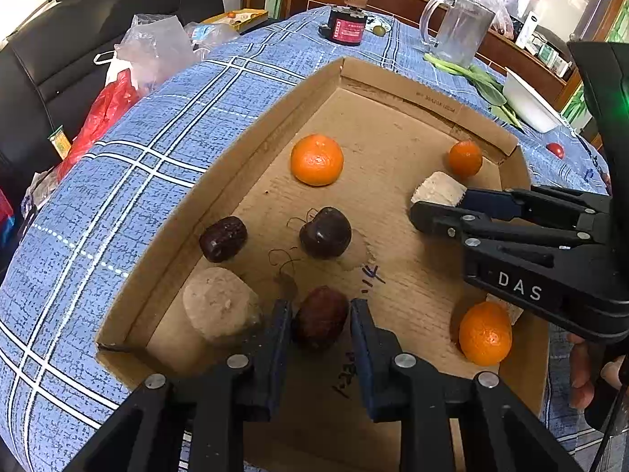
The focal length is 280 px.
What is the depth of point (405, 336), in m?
0.14
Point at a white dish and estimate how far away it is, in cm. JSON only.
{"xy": [531, 103], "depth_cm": 30.9}
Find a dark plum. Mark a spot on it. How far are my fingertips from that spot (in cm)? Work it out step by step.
Where the fingertips would meet: at (321, 307), depth ≈ 13.1 cm
Dark plum: at (325, 232), depth ≈ 13.7 cm
Ahead = object depth - fingertip depth = 13.7 - 13.1 = 0.6 cm
Right of the fingertips ≈ 0.2 cm
Down from the fingertips ≈ -3.6 cm
Distance = √(ahead² + right² + down²) = √(0.6² + 0.2² + (-3.6)²) = 3.7 cm
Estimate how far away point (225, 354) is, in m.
0.12
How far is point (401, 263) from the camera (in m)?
0.16
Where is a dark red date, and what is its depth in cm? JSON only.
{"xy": [322, 318], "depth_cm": 11.3}
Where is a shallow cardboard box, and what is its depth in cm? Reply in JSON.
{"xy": [413, 101], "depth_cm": 24.1}
